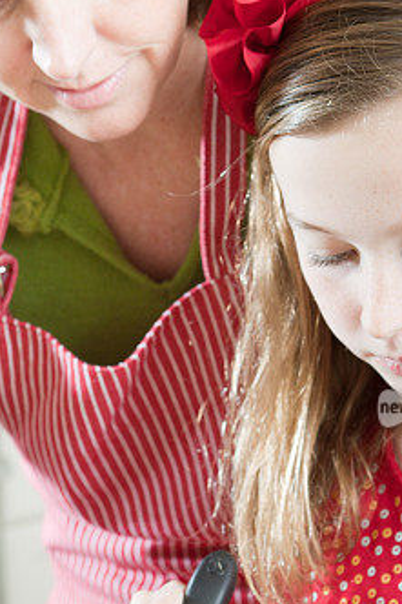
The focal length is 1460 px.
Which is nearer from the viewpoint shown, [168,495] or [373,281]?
[373,281]

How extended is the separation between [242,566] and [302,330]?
0.18 m

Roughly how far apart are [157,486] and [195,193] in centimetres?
23

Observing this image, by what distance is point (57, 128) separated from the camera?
114cm

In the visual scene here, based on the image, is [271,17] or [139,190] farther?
[139,190]

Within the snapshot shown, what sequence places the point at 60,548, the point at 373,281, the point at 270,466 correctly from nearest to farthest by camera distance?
the point at 373,281
the point at 270,466
the point at 60,548

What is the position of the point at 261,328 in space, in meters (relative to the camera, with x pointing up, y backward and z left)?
(-0.02, -1.02, -0.04)

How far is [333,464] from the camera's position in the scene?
1036mm

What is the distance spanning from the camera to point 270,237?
3.23 ft

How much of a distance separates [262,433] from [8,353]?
23 cm

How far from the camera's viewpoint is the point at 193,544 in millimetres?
1150

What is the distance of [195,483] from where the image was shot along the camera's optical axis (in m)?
1.14

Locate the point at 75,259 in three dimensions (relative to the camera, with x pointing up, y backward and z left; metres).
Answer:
(0.03, -1.16, 0.10)

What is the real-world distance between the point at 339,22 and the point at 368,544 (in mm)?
365

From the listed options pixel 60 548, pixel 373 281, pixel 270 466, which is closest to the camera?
pixel 373 281

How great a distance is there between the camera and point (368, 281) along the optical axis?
851 millimetres

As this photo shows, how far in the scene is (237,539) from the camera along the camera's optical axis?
1053 mm

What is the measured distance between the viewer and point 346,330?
90cm

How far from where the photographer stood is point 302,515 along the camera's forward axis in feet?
3.33

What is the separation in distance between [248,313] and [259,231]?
2.6 inches

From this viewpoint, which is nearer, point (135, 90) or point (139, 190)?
point (135, 90)

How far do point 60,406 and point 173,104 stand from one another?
0.25 metres

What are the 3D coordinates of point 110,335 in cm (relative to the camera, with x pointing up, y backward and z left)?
(-3, -117, 7)
